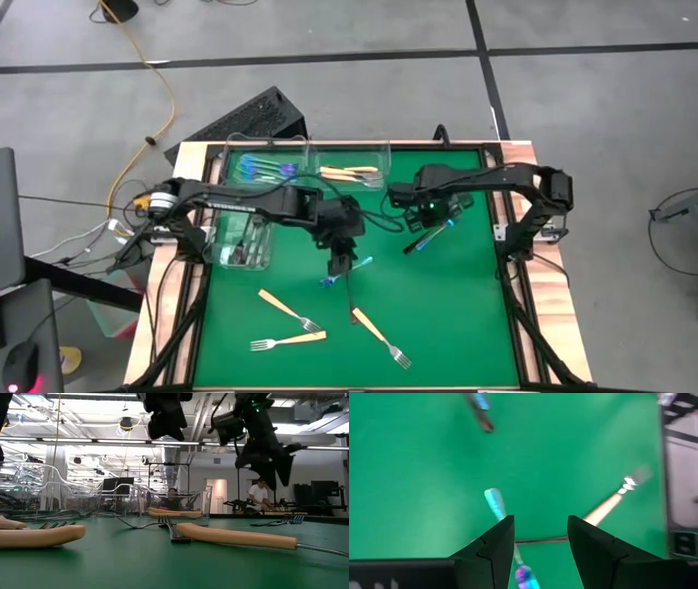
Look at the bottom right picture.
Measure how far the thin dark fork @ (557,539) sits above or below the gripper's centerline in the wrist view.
down: 110 millimetres
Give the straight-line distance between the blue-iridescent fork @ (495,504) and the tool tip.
165 millimetres
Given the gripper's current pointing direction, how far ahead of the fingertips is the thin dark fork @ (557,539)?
141 millimetres
